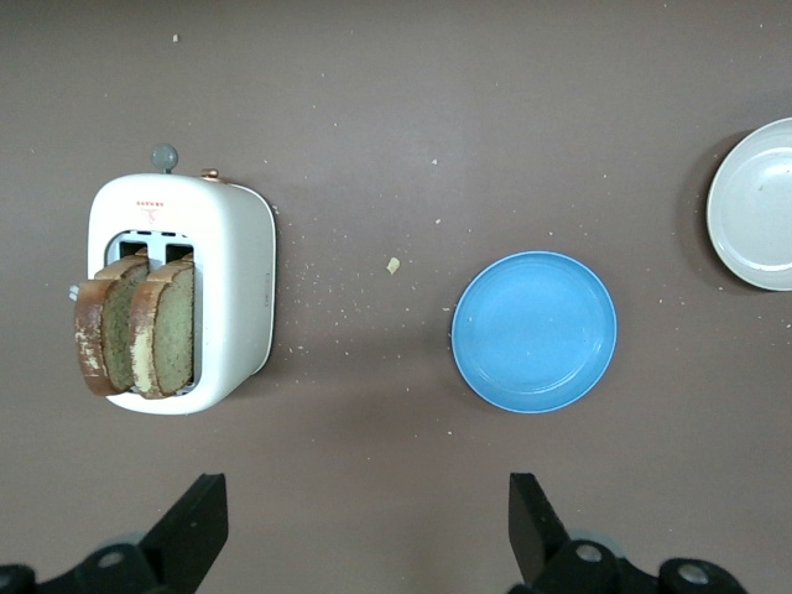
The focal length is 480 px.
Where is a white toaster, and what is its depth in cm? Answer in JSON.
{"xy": [229, 291], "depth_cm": 43.6}
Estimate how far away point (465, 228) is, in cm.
57.6
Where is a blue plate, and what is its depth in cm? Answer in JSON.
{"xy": [533, 331], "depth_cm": 59.1}
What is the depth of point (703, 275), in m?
0.583
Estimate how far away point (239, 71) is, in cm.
54.9
